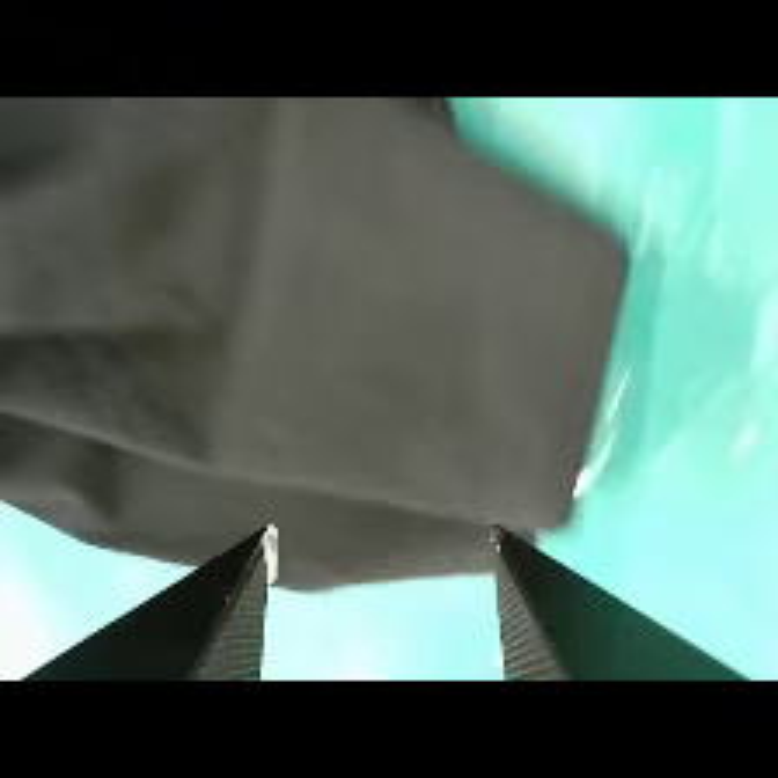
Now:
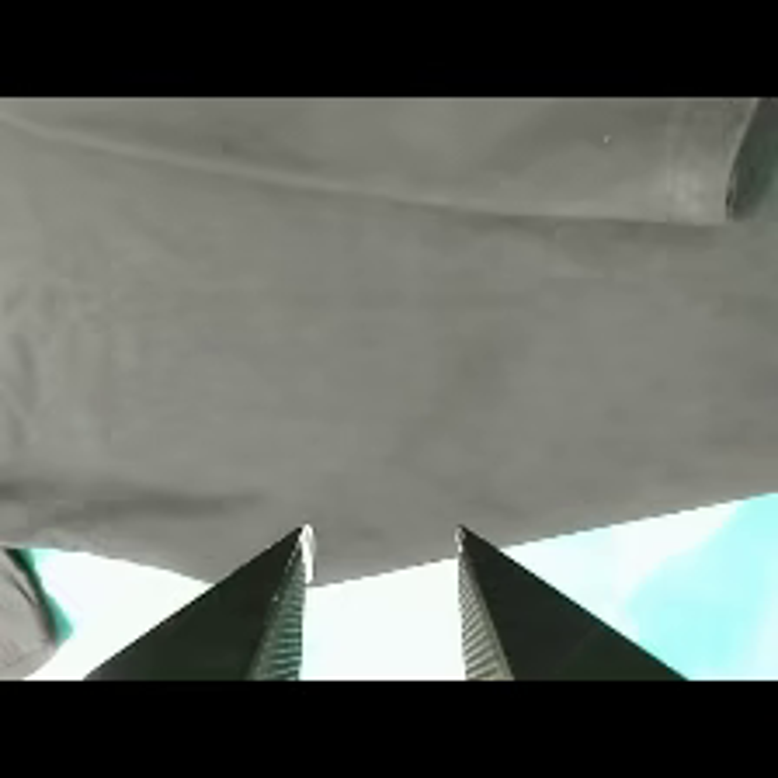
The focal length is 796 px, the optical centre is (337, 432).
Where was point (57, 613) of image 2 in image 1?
out of view
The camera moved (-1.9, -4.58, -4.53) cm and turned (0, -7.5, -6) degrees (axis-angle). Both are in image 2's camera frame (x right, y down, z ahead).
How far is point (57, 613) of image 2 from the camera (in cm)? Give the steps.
Same point in image 1: out of view, so can't triangulate
Depth by eye ≈ 45.3 cm
